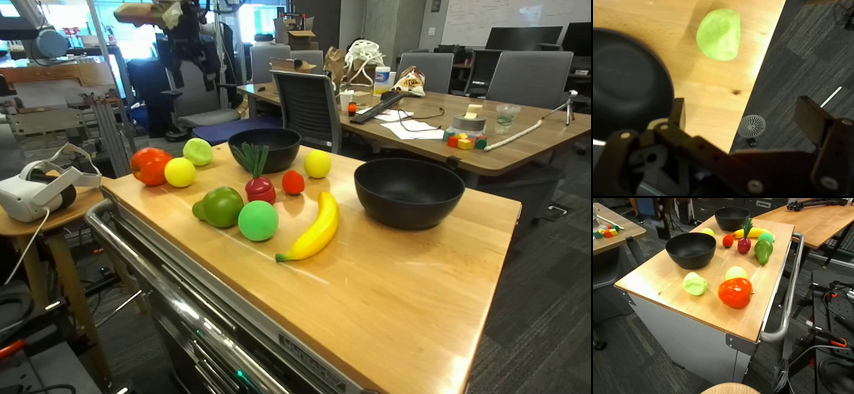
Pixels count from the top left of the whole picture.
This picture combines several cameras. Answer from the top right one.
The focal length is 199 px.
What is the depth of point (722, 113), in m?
0.368
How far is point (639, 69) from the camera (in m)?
0.310
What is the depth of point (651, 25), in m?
0.281
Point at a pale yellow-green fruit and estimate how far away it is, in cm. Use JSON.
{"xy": [719, 35], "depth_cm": 24.9}
